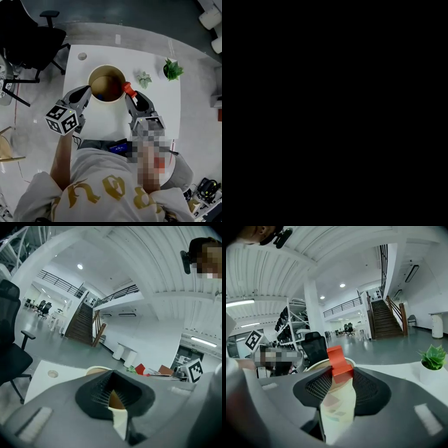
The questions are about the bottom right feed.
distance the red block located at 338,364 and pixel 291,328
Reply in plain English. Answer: The distance is about 5 ft.
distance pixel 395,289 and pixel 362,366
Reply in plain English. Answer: The distance is about 14 ft.
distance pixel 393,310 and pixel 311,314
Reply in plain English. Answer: The distance is about 13 ft.
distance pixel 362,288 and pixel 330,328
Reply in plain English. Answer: The distance is about 16 ft.
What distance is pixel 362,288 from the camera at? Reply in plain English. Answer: About 15 ft.
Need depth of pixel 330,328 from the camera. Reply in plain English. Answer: Pixel 330,328 sits about 21 ft away.
